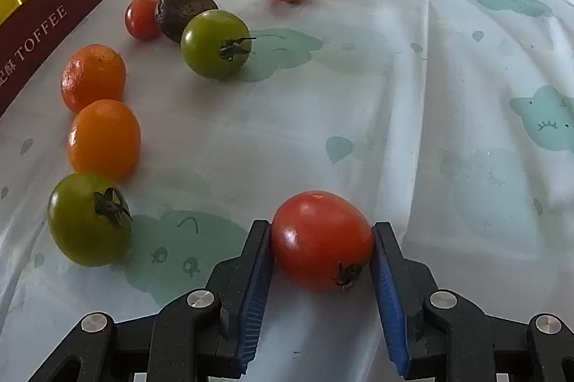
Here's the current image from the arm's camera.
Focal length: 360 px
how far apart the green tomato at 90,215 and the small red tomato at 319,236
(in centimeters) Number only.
8.1

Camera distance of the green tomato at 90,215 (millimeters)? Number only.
106

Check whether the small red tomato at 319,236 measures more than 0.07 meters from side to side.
No.

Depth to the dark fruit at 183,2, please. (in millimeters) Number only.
196

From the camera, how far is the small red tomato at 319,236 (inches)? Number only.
4.0

